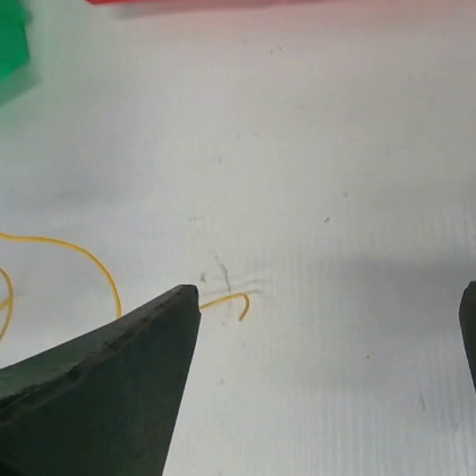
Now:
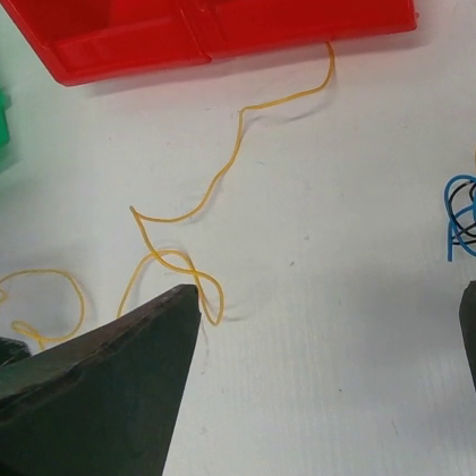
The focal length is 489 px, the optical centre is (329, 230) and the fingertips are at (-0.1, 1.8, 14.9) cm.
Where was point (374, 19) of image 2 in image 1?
out of view
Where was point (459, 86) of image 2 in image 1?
out of view
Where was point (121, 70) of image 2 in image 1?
out of view
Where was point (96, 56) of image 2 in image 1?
out of view
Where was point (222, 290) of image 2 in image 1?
[248, 244]
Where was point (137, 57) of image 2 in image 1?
out of view
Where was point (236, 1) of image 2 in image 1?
out of view
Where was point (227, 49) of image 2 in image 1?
out of view
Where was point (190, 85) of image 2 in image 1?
[229, 14]
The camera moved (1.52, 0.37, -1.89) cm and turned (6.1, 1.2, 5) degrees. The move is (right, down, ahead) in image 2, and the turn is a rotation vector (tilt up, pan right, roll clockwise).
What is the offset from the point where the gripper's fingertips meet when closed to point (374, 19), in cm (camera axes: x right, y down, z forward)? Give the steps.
Same point in image 1: out of view, so can't triangulate
Depth ~ 24.1 cm
Right of the camera = (x - centre x) * depth / focal length = (374 - 329) * 24.1 / 489 = 2.2 cm
Down from the camera = (y - centre y) * depth / focal length = (19 - 230) * 24.1 / 489 = -10.4 cm
Offset = (right, down, depth) - fingertips = (2.2, -10.4, 24.1) - (-0.1, 1.8, 14.9) = (2.3, -12.2, 9.2) cm
Would the fingertips close on that exact spot? no
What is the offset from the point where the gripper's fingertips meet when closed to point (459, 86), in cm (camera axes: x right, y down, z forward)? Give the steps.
Same point in image 1: out of view, so can't triangulate
Depth ~ 25.2 cm
Right of the camera = (x - centre x) * depth / focal length = (459 - 329) * 25.2 / 489 = 6.7 cm
Down from the camera = (y - centre y) * depth / focal length = (86 - 230) * 25.2 / 489 = -7.4 cm
Offset = (right, down, depth) - fingertips = (6.7, -7.4, 25.2) - (-0.1, 1.8, 14.9) = (6.8, -9.2, 10.3) cm
Would the fingertips close on that exact spot? no
